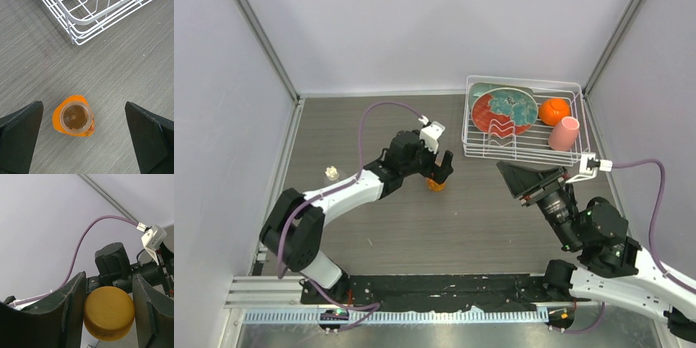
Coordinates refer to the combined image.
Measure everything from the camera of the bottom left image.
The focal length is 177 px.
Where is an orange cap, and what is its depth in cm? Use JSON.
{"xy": [109, 313], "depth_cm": 12.1}
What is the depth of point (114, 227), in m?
1.015
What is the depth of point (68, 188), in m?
0.905
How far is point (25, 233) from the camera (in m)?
0.787
